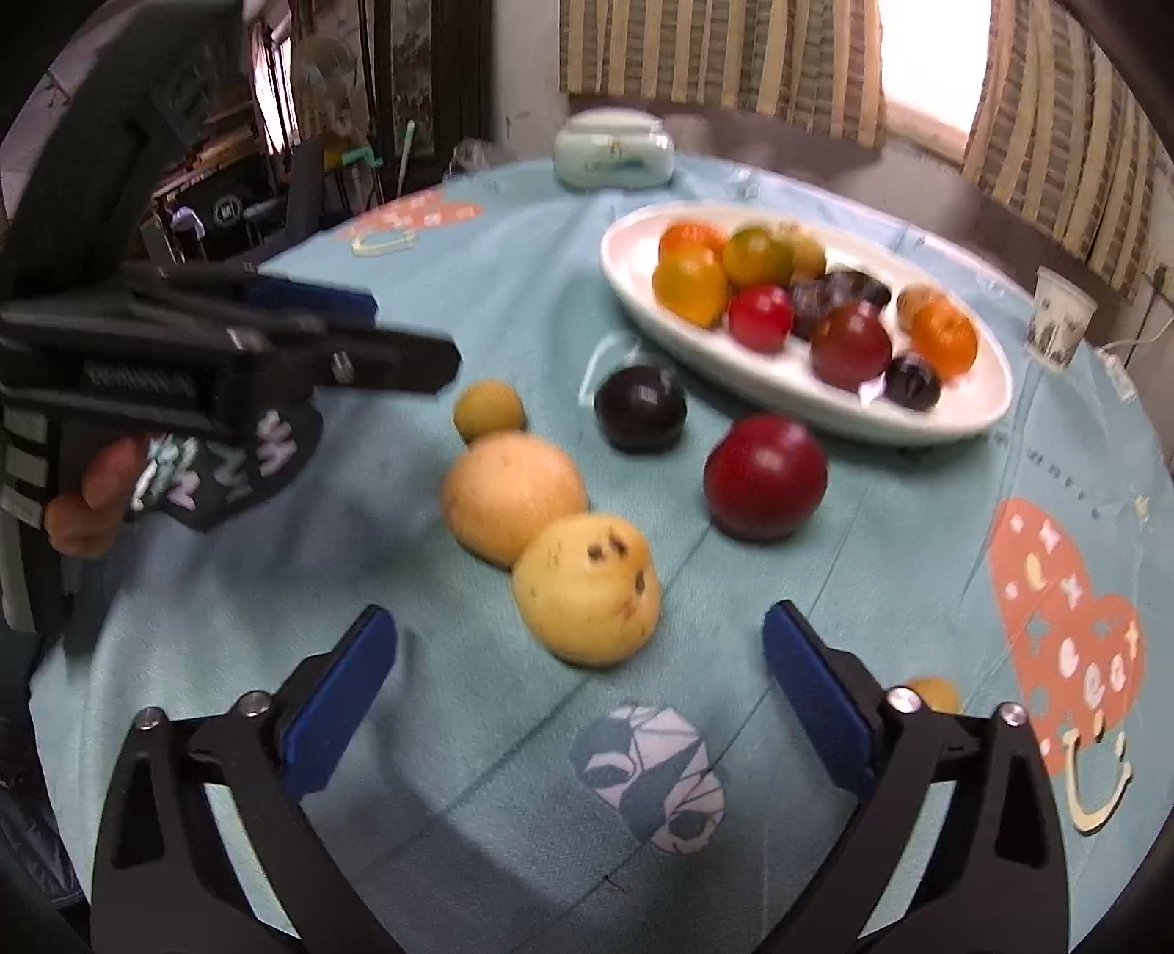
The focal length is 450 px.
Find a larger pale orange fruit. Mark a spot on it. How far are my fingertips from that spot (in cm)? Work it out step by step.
Where the fingertips would meet: at (585, 604), depth ≈ 12.9 cm
Larger pale orange fruit: at (511, 500), depth ≈ 12.5 cm
Forward = object depth - fingertip depth = 12.5 - 12.9 = -0.4 cm
Right of the fingertips ≈ -2.1 cm
Down from the fingertips ≈ -3.1 cm
Distance = sqrt(forward^2 + right^2 + down^2) = sqrt((-0.4)^2 + (-2.1)^2 + (-3.1)^2) = 3.8 cm
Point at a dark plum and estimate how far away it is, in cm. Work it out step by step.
Position in the image: (639, 408)
Edges: (593, 409), (687, 409)
Size in pixels = 687 - 593 = 94 px
True size ≈ 3.5 cm
Depth = focal length * true size / size in pixels = 450 * 3.5 / 94 = 16.8 cm
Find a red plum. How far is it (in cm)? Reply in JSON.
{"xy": [764, 478], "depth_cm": 12.5}
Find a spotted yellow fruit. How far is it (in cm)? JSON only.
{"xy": [588, 588], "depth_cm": 10.3}
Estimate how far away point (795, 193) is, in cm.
44.6
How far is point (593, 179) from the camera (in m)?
0.39
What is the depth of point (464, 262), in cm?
28.5
